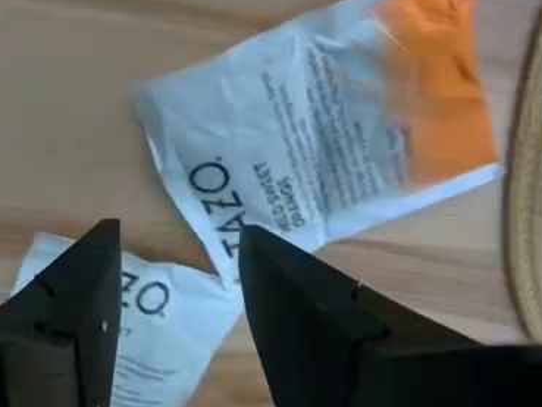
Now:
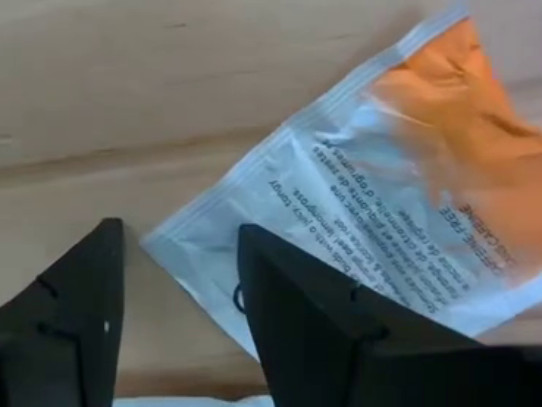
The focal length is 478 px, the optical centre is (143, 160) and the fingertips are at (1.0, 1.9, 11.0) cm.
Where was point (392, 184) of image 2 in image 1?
[359, 97]
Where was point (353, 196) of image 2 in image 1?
[322, 100]
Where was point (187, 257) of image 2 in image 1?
[163, 122]
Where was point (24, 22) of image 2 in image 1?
out of view
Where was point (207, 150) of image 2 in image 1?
[206, 24]
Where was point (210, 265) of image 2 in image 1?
[180, 138]
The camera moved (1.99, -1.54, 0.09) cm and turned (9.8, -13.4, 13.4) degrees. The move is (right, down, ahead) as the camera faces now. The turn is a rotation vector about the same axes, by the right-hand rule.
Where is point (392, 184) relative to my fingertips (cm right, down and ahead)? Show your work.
Same point in image 1: (359, 97)
Lens distortion: small
With the camera's turn undone = (359, 97) rotated by (-9.8, 13.4, -13.4) degrees = (491, 107)
Shift in x = 491 - 392 = 99 px
Pixels from centre = 491 - 143 = 348 px
Depth = (focal length * move right - pixels from centre * move ahead) / shift = (478 * 1.99 - 348 * 0.09) / 99 = (951.22 - 31.32) / 99 = 919.9 / 99 = 9.3 cm
Right of the camera = (x - centre x) * depth / focal length = (392 - 143) * 9.3 / 478 = 4.8 cm
Down from the camera = (y - centre y) * depth / focal length = (184 - 160) * 9.3 / 478 = 0.5 cm
From the fingertips = (right, down, depth) - fingertips = (4.8, 0.5, 9.3) - (1.0, 1.9, 11.0) = (3.8, -1.4, -1.7) cm
Would closing now pinch that exact spot? no
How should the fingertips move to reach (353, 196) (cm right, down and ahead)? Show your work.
Same point in image 1: (322, 100)
Lens distortion: small
With the camera's turn undone = (322, 100) rotated by (-9.8, 13.4, -13.4) degrees = (447, 121)
Shift in x = 447 - 353 = 94 px
Pixels from centre = 447 - 143 = 304 px
Depth = (focal length * move right - pixels from centre * move ahead) / shift = (478 * 1.99 - 304 * 0.09) / 94 = (951.22 - 27.36) / 94 = 923.86 / 94 = 9.8 cm
Right of the camera = (x - centre x) * depth / focal length = (353 - 143) * 9.8 / 478 = 4.3 cm
Down from the camera = (y - centre y) * depth / focal length = (196 - 160) * 9.8 / 478 = 0.7 cm
From the fingertips = (right, down, depth) - fingertips = (4.3, 0.7, 9.8) - (1.0, 1.9, 11.0) = (3.3, -1.2, -1.2) cm
Would closing now pinch that exact spot? maybe
